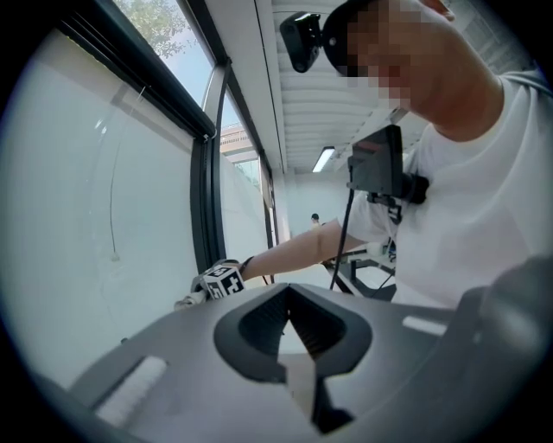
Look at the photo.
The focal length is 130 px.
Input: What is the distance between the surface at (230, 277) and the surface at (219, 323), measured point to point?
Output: Roughly 0.285m.
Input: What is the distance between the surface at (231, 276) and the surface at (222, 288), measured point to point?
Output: Roughly 0.037m.
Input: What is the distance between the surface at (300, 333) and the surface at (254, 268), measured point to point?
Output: Roughly 0.291m.
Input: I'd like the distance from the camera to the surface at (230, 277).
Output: Somewhere near 0.300m.
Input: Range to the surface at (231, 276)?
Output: Looks like 0.302m.
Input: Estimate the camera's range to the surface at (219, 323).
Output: The depth is 0.049m.
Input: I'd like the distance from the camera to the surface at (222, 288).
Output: Roughly 0.277m from the viewpoint.
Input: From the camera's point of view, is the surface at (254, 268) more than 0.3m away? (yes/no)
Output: Yes.
